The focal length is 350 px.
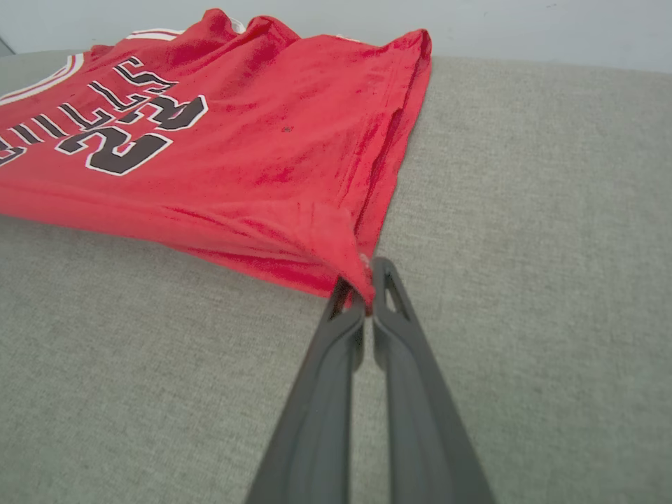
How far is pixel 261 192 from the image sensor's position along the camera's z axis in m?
0.208

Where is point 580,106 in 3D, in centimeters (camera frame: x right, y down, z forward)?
(17.3, -10.3, 22.6)

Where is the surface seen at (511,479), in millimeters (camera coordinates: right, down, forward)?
(67, 87, 124)

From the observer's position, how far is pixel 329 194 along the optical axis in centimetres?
19.8

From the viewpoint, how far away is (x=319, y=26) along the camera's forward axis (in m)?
0.467

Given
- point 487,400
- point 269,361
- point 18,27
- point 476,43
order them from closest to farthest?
point 487,400 → point 269,361 → point 476,43 → point 18,27

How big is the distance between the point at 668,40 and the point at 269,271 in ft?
1.607

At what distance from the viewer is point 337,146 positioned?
0.219m

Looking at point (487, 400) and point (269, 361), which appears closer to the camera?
point (487, 400)

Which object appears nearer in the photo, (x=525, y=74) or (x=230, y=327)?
(x=230, y=327)

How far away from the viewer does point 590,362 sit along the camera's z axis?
137 millimetres

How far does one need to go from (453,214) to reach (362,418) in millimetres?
115

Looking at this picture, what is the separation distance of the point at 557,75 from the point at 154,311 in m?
0.328

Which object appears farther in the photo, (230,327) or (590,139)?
(590,139)

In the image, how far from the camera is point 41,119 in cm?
29.7

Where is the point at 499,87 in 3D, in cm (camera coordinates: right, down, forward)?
(12.6, -12.7, 25.2)

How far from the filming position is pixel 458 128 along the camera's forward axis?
22.7 cm

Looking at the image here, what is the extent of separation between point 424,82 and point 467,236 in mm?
145

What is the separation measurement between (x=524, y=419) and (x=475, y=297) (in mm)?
55

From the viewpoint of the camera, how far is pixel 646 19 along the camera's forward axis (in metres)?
0.323

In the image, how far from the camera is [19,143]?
0.907ft

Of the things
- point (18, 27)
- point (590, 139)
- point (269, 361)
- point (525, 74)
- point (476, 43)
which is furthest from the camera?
point (18, 27)
